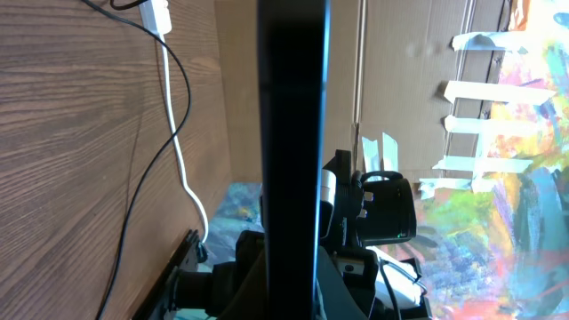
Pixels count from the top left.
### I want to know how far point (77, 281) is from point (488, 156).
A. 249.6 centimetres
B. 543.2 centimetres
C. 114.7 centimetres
C

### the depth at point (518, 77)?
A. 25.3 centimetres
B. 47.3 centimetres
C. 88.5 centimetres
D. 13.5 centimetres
C

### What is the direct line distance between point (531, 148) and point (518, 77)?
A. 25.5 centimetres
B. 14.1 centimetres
A

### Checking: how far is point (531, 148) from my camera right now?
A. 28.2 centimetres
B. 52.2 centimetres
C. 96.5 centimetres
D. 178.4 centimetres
C

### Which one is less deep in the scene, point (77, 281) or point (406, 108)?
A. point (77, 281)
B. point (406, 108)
A

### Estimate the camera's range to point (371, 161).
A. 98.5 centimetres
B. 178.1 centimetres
A

